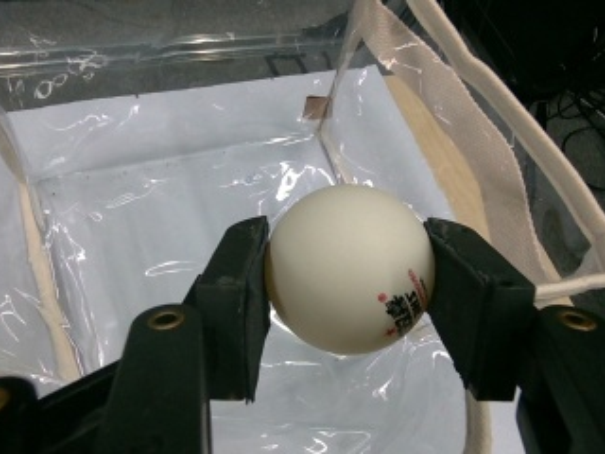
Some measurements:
Of pixel (138, 261) and pixel (256, 261), the lower depth value goes to pixel (256, 261).
The depth of pixel (91, 95) is 0.328 metres.
Along the camera's viewing axis, pixel (12, 314) is 0.270 metres out.
